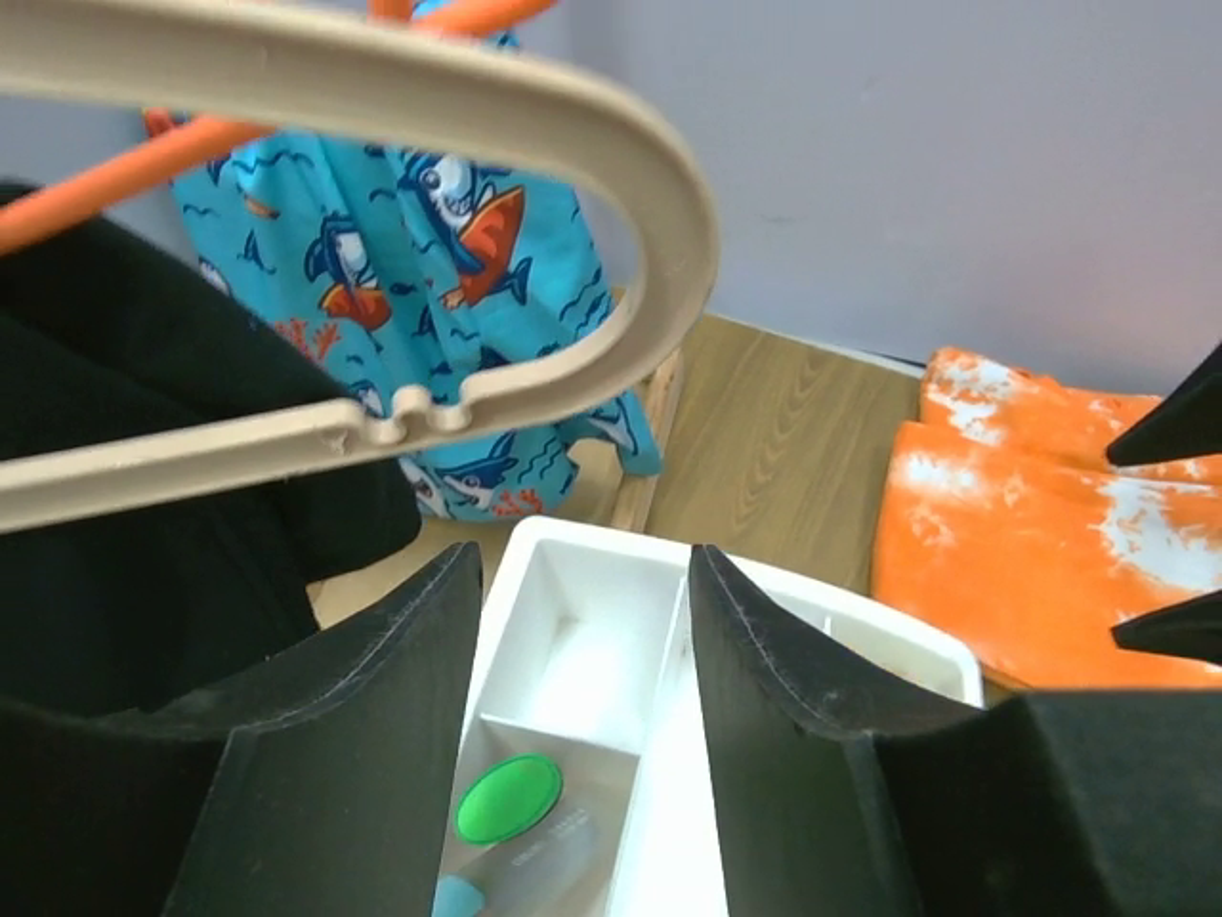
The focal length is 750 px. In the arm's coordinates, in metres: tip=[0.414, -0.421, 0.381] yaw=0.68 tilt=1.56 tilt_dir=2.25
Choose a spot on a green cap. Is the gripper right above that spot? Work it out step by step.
Green cap: at (516, 793)
Where the gripper would land: (618, 740)
Gap right in the picture ≈ -0.028 m
Gap up in the picture ≈ -0.017 m
Picture right, in the arm's axes = (cos(yaw), sin(yaw)) = (cos(0.68), sin(0.68)) = (0.778, 0.629)
Picture up, in the arm's axes = (-sin(yaw), cos(yaw)) = (-0.629, 0.778)
Move = gap right × picture right + gap up × picture up = -0.028 × (0.778, 0.629) + (-0.017) × (-0.629, 0.778) = (-0.011, -0.031) m
Goal = tip + move = (0.414, -0.421) + (-0.011, -0.031) = (0.403, -0.452) m
Length of the move = √((-0.011)² + (-0.031)²) = 0.033 m
Lined up (within 0.02 m)? 0.033 ≥ 0.02, so no
